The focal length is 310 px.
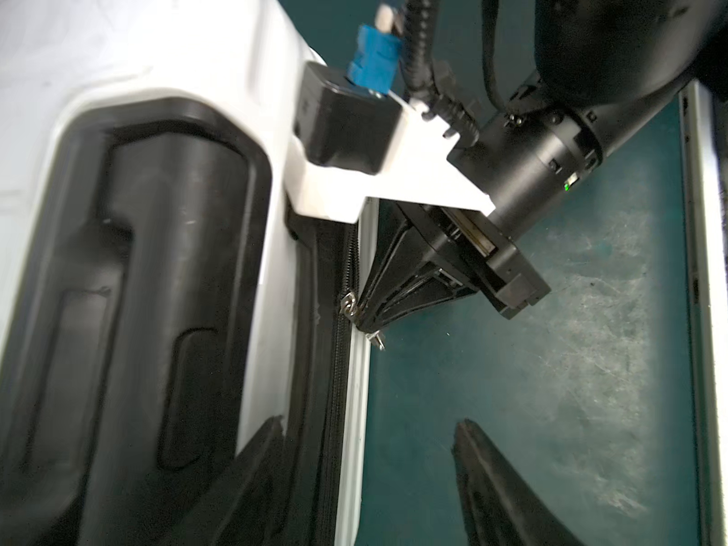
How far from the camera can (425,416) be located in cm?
27.6

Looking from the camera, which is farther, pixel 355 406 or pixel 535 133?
pixel 355 406

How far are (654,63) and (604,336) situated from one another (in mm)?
201

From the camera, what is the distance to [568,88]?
0.404 feet

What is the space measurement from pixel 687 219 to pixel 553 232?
0.095m

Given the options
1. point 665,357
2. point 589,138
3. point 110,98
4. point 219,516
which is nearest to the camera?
point 219,516

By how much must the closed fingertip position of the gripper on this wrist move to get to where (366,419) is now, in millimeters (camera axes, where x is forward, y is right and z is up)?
(196, 0, -81)

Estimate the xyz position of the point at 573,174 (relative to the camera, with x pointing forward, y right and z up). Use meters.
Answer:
(0.143, 0.101, 0.045)

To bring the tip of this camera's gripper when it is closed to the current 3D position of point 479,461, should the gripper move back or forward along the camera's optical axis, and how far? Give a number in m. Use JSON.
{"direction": "back", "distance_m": 0.022}

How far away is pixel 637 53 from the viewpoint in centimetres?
10.2

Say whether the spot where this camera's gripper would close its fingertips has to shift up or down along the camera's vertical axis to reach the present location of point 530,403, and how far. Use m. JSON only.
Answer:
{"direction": "down", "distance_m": 0.052}

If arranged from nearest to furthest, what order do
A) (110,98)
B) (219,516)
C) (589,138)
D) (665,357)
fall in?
(219,516)
(110,98)
(589,138)
(665,357)

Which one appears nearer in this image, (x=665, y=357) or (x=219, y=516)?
(x=219, y=516)

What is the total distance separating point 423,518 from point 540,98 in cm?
30.4

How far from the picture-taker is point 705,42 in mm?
103

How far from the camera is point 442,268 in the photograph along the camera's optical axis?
6.28 inches

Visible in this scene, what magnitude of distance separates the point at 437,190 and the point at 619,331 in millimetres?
217

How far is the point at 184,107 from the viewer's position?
9.5 centimetres

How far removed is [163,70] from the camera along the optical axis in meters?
0.096

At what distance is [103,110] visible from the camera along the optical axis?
0.096 meters

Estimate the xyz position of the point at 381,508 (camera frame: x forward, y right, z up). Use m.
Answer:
(0.277, 0.016, -0.198)

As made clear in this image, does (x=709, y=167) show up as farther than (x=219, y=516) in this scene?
Yes

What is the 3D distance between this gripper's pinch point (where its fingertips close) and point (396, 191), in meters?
0.084

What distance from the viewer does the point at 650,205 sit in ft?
0.790

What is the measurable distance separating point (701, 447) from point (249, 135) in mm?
343

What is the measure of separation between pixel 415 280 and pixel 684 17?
0.132m

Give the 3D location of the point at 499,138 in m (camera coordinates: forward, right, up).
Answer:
(0.147, 0.066, 0.062)
